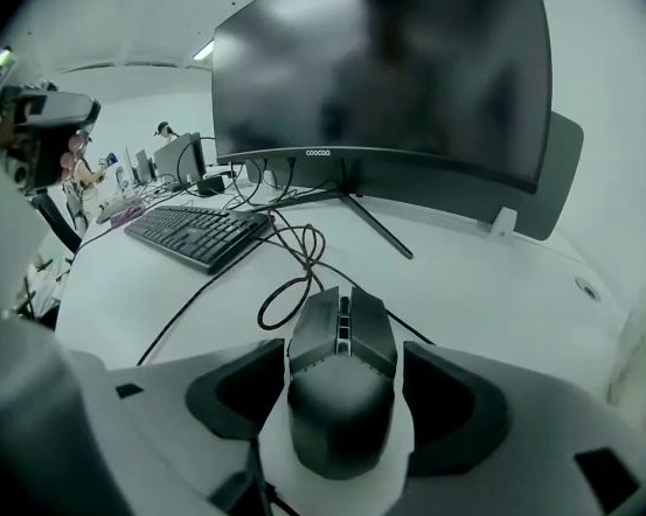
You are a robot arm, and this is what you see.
the surface at (449, 207) / the surface at (264, 123) distance	395 mm
the surface at (477, 147) / the surface at (474, 323) distance	204 mm
the surface at (345, 263) / the surface at (220, 150) distance	427 mm
depth of the surface at (474, 323)	126 mm
the surface at (477, 147) distance from lens	147 mm
camera-to-surface at (345, 263) distance	209 mm
the surface at (264, 123) distance to camera	280 mm
